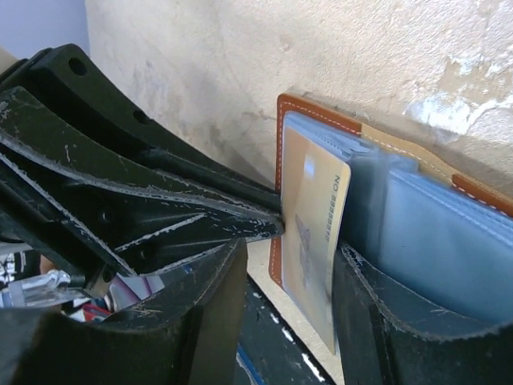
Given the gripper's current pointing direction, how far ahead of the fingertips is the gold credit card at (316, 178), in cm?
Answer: about 1.8 cm
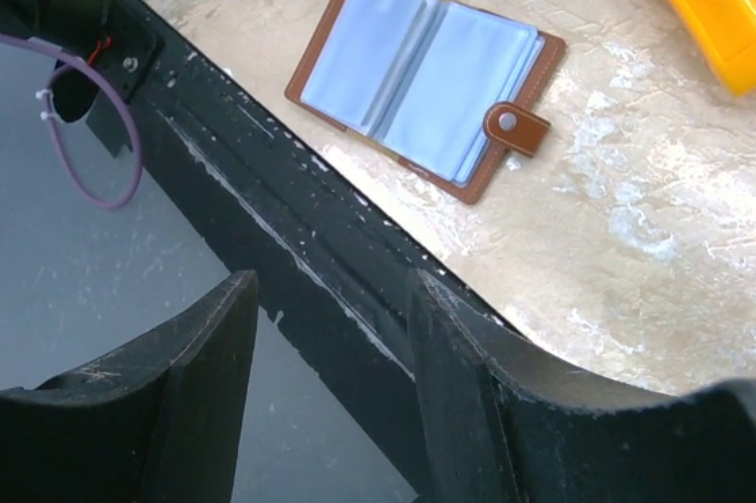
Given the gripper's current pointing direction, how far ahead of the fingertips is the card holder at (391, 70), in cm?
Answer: about 20.1 cm
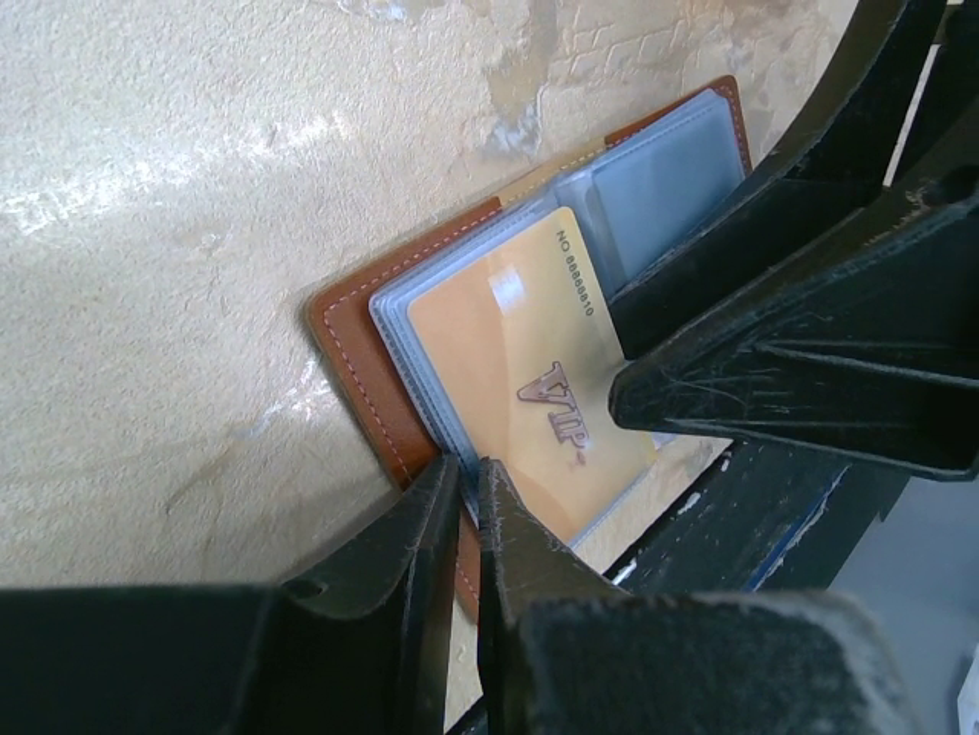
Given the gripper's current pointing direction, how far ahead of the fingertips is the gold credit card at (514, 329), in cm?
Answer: about 2.6 cm
